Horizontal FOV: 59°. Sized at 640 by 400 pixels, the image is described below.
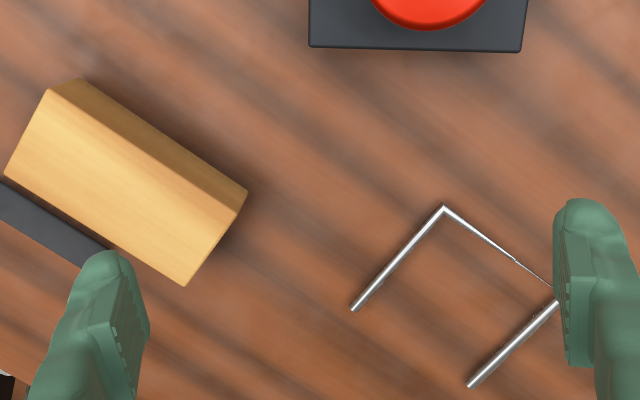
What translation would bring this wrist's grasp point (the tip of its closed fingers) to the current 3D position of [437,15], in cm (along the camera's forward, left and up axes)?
(4.6, -4.0, 9.4)

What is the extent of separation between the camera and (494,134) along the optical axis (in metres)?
0.33

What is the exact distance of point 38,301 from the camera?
39.0cm

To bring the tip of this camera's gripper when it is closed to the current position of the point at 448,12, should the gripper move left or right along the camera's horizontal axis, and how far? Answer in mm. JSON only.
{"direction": "right", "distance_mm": 44}

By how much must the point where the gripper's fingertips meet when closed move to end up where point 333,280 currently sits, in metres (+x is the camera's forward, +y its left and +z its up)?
(0.195, -0.003, -0.031)

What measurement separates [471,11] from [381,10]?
35mm

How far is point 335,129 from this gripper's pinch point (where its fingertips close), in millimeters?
170

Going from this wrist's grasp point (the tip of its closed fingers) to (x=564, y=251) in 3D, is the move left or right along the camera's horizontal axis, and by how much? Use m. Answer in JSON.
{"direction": "right", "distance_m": 0.056}

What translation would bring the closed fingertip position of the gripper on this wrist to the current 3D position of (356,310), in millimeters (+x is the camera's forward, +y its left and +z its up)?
(193, -18, -50)

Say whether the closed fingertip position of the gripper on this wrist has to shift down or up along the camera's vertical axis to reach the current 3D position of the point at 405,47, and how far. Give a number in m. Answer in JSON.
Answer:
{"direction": "up", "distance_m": 0.094}

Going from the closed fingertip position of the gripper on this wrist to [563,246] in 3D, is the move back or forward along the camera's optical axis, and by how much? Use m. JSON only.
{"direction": "back", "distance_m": 0.028}

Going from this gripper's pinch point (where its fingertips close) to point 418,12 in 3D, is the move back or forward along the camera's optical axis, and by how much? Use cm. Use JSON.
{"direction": "forward", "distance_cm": 4.6}

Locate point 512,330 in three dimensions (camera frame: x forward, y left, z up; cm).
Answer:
(37.6, -12.8, -8.7)

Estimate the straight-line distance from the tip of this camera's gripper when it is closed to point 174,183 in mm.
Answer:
163

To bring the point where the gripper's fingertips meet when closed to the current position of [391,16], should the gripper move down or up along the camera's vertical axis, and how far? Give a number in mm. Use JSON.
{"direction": "up", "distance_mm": 95}

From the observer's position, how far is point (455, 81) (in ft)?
1.04

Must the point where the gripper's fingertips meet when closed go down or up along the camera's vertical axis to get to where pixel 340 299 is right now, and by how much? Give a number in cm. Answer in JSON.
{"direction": "down", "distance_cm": 4.4}

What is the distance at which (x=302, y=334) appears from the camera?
0.39 m
